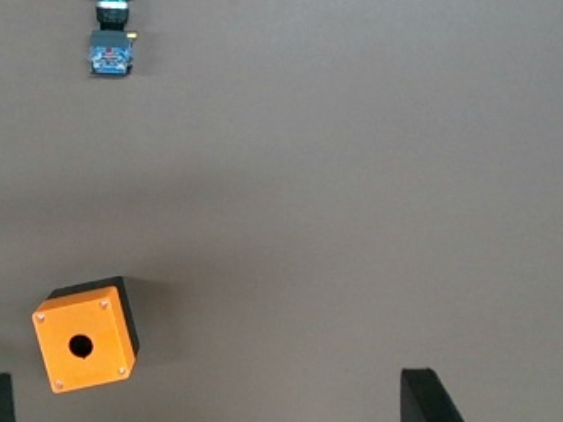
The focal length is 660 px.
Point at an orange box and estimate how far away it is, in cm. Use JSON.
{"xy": [83, 322], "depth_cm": 59.1}
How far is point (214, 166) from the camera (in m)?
0.63
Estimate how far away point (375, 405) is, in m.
0.66
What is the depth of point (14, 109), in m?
0.63
